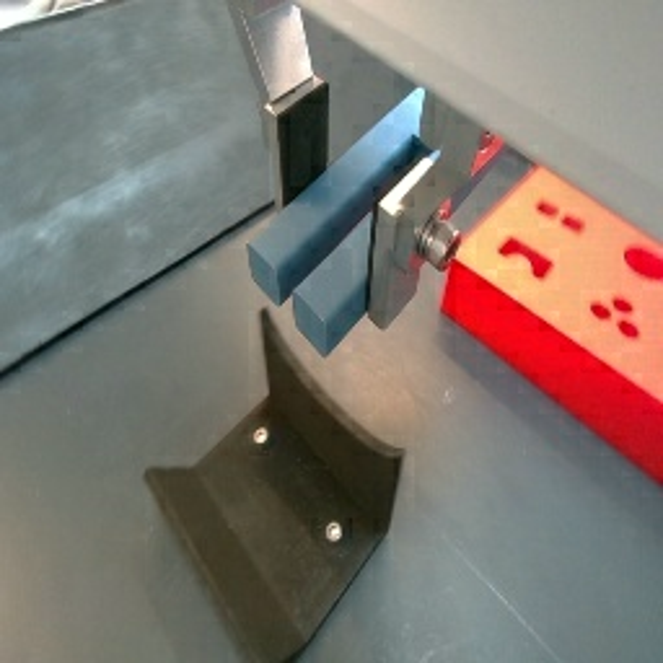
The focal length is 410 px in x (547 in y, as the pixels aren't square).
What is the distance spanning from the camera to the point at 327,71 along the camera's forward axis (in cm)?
53.2

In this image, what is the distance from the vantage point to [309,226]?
13.9 centimetres

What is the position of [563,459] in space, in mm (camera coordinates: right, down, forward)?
(179, 72, 299)

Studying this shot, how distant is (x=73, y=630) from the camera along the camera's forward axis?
0.239 meters

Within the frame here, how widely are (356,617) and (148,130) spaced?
386mm

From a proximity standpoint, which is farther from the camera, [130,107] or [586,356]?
[130,107]

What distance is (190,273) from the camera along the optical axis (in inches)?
16.20

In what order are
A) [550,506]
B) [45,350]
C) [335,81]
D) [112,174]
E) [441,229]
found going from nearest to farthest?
1. [441,229]
2. [550,506]
3. [45,350]
4. [112,174]
5. [335,81]

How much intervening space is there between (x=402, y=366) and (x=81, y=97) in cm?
36.0

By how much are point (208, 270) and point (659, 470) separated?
0.398 m

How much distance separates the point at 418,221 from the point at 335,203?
0.136ft

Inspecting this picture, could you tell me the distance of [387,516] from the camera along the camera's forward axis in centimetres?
25.4

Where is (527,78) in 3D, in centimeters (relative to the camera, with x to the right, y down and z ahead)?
(3.3, -3.1, 6.5)

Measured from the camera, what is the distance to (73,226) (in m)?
0.371

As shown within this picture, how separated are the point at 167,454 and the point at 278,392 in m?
0.091

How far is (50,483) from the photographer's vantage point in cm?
29.0

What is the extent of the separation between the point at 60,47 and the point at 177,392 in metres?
0.278

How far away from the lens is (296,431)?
0.304 m

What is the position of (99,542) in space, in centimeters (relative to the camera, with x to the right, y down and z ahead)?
(-14.9, 10.6, 26.7)

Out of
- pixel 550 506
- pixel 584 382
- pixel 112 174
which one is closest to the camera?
pixel 550 506

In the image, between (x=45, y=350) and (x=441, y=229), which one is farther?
(x=45, y=350)

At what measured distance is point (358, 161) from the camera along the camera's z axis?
15.5cm

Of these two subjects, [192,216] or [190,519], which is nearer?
[190,519]
